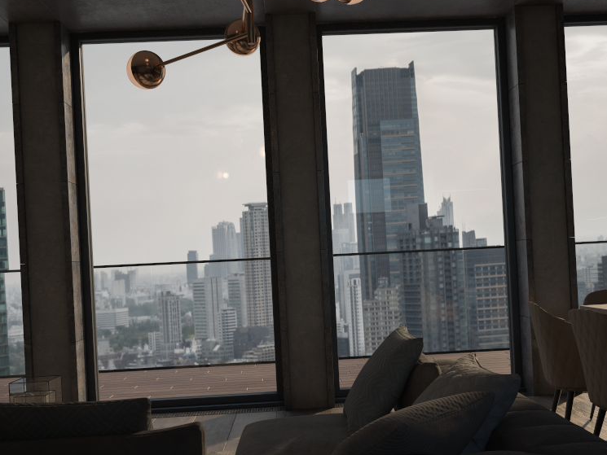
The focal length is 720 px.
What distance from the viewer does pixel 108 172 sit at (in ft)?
18.9

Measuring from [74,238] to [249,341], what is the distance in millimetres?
1557

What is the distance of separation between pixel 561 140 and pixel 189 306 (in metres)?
3.18

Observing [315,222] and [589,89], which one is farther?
[589,89]

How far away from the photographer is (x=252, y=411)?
5.40 metres

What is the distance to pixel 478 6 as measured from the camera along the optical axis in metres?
5.58

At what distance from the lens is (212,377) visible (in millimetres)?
5675

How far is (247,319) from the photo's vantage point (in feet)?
18.7

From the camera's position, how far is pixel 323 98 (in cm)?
577

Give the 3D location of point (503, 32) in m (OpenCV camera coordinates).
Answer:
(1.60, -1.56, 5.83)

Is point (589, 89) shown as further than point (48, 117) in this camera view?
Yes

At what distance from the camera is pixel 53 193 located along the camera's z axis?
546cm

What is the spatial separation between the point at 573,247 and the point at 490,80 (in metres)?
1.50

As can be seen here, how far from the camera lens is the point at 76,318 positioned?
5423 mm

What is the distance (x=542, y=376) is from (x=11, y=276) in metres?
4.21

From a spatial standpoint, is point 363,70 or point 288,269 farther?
point 363,70

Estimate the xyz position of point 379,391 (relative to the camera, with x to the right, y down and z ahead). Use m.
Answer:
(0.31, 0.66, 2.89)

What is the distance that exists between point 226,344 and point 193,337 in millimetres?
270

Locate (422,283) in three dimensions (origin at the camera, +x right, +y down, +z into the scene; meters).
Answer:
(0.96, 0.45, 5.75)

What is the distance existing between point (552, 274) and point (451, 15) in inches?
86.1

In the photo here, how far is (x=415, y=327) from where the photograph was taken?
226 inches
